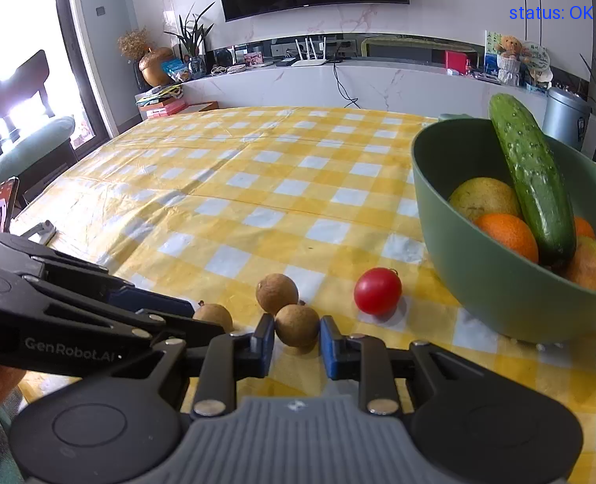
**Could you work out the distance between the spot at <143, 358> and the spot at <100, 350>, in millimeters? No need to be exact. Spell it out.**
eighteen millimetres

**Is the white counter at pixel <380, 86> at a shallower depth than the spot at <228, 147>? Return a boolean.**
false

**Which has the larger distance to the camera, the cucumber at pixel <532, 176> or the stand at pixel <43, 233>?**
the stand

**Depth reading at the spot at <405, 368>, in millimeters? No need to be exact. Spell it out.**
eighty-three millimetres

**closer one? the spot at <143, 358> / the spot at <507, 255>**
the spot at <143, 358>

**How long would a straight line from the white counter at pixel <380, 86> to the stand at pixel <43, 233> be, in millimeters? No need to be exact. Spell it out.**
one thousand six hundred six millimetres

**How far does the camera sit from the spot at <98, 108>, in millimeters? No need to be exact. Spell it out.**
two thousand fifty-four millimetres

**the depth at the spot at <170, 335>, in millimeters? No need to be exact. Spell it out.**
one hundred twenty-two millimetres

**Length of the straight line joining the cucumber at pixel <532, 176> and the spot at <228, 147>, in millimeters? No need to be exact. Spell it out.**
three hundred seventy-seven millimetres

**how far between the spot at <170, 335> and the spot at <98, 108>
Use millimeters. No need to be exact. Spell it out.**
two thousand nine hundred twenty-six millimetres

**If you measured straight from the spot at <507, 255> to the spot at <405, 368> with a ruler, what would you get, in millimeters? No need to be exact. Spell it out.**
sixty-three millimetres

